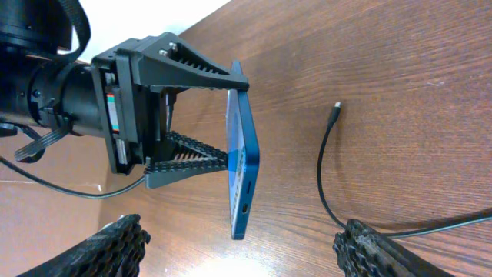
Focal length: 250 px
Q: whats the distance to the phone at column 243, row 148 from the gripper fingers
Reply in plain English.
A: 0.046 m away.
